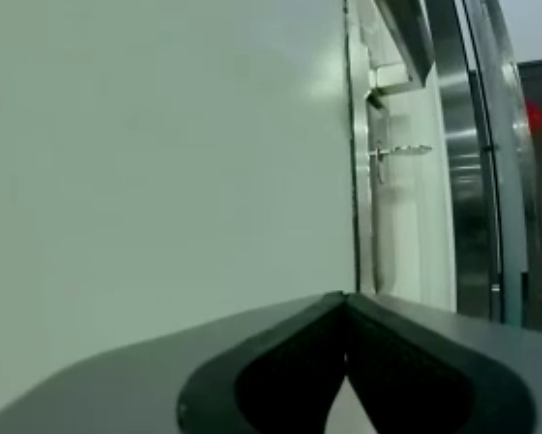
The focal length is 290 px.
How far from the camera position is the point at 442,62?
0.478m

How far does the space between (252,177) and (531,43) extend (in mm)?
3663

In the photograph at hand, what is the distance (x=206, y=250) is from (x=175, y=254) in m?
0.014

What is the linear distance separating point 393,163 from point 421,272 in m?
0.113

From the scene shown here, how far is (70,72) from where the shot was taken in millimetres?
72

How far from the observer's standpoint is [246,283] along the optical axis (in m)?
0.133

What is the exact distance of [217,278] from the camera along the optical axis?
12.0 centimetres

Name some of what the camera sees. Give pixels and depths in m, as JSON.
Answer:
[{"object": "handle", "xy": [395, 18], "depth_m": 0.128}]

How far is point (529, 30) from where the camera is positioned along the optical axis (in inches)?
74.65

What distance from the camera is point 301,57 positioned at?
0.536 feet

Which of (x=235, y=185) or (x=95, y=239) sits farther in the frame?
(x=235, y=185)

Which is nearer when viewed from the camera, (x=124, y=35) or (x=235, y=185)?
(x=124, y=35)

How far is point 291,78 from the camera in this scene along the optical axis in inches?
6.14

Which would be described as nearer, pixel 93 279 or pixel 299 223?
pixel 93 279

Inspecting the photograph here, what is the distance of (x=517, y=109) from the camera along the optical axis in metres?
0.433

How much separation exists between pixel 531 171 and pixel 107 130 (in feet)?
2.167

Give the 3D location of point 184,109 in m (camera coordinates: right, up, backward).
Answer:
(-0.033, 0.038, -0.105)

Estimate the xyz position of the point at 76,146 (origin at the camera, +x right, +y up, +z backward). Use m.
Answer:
(-0.056, 0.017, -0.077)
